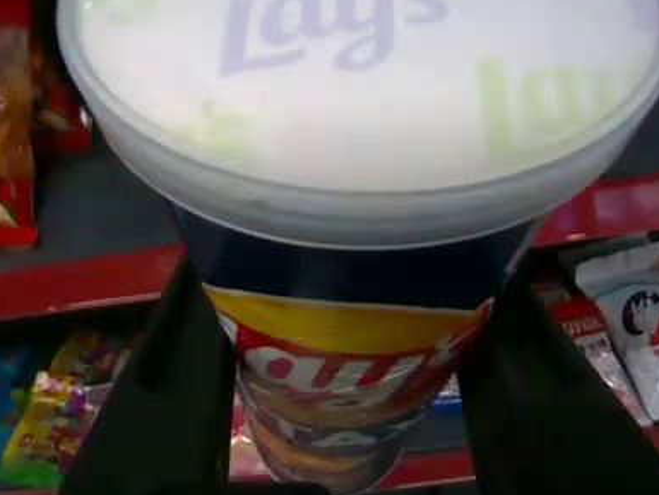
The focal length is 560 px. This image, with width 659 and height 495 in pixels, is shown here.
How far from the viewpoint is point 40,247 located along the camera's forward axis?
45.3 cm

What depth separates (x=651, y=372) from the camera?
720 millimetres

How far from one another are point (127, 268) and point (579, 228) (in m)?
0.341

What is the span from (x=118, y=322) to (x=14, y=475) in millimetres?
265

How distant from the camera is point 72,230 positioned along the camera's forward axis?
45.8 centimetres

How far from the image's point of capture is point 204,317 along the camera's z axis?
0.089m

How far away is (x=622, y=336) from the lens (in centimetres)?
74.5

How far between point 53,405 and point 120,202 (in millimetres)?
505

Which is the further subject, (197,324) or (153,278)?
(153,278)

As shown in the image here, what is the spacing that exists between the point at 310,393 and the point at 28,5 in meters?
0.577

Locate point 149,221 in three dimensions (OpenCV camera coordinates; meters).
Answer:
(-0.146, -0.020, 0.446)

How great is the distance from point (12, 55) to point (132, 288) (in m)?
0.265

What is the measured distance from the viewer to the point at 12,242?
0.459 metres

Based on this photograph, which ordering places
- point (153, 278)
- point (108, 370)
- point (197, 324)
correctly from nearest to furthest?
point (197, 324) → point (153, 278) → point (108, 370)

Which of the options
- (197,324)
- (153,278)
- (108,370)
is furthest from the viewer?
(108,370)

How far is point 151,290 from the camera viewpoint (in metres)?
0.434

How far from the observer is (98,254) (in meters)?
0.429

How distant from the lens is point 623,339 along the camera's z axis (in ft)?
2.439

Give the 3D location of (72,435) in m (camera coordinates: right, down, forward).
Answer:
(-0.373, 0.274, 0.787)

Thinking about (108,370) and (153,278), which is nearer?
(153,278)

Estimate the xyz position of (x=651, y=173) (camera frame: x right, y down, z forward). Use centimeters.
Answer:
(22.5, -5.1, 40.0)

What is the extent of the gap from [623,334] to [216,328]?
2.548ft

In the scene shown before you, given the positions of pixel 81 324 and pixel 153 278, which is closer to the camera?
pixel 153 278
